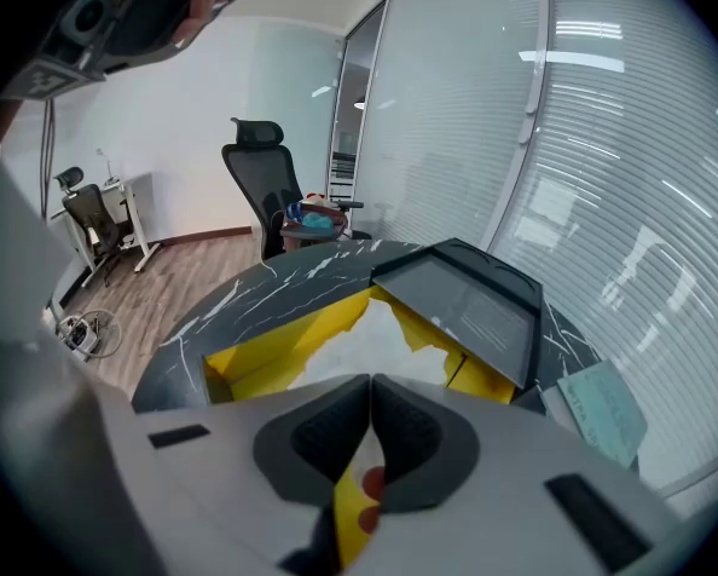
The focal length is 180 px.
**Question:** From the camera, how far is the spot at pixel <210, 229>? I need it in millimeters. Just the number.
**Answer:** 1751

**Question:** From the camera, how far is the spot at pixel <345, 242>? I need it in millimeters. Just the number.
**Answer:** 439

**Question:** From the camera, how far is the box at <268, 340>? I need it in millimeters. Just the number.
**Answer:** 161

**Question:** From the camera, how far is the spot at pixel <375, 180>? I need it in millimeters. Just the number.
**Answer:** 1006

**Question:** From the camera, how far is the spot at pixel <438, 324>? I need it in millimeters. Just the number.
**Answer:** 178

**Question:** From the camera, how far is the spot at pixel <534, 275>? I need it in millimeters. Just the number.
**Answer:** 381

